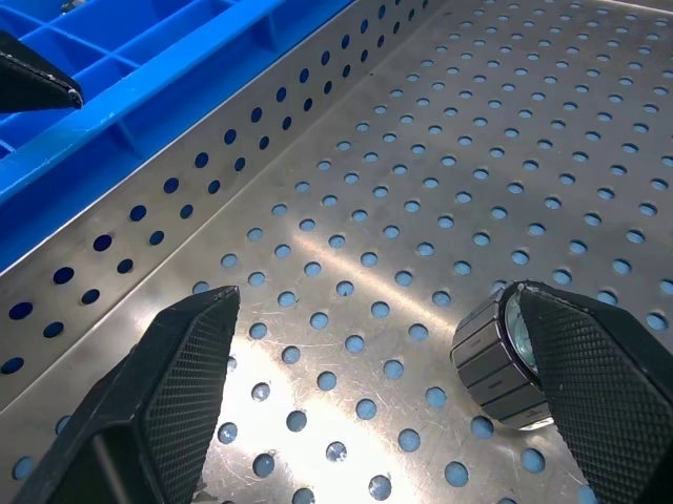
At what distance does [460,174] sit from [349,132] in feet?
0.22

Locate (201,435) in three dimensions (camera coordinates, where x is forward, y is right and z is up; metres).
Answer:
(0.075, -0.024, -0.034)

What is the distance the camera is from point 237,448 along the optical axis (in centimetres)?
14.4

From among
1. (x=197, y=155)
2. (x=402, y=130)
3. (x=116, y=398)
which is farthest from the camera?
(x=402, y=130)

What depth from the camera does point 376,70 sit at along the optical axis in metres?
0.26

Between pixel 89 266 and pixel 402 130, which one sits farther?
pixel 402 130

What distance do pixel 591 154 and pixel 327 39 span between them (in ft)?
0.49

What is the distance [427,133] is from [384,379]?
0.14 metres

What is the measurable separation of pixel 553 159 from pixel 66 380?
0.25m

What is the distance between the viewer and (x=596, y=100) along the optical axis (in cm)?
23.4

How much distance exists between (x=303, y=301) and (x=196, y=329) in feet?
0.33

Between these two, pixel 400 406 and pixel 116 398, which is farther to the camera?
pixel 400 406

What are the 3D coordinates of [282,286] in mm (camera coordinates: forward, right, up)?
(180, -21, -15)

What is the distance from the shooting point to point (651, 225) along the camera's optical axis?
7.24 inches

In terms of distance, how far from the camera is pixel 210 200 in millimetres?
197

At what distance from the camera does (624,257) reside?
0.18 m

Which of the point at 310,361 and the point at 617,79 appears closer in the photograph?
the point at 310,361

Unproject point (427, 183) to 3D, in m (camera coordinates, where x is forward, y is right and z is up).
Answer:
(0.210, 0.049, 0.035)

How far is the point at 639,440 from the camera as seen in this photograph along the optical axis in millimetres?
62

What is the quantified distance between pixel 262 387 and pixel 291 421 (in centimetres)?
1.7

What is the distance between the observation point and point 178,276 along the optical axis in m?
0.19

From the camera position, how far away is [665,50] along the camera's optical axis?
0.25 metres

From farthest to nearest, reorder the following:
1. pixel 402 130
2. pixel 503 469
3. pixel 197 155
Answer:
1. pixel 402 130
2. pixel 197 155
3. pixel 503 469
